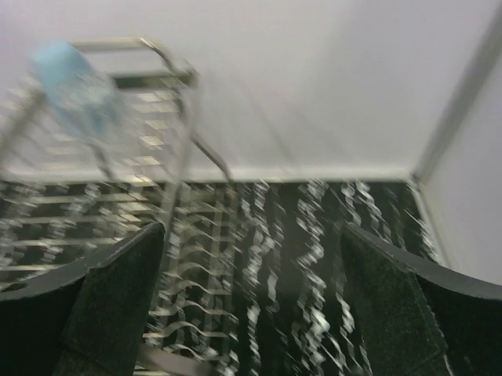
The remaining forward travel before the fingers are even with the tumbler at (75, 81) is 10.1 inches.
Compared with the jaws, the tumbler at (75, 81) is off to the left.
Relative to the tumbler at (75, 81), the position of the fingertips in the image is lower.
